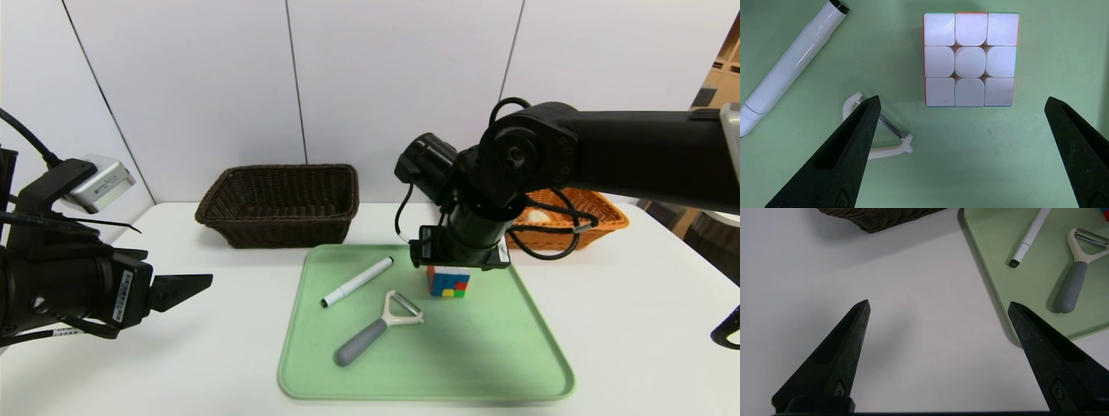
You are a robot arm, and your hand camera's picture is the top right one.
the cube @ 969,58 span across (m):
0.019
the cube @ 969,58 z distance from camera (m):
0.134
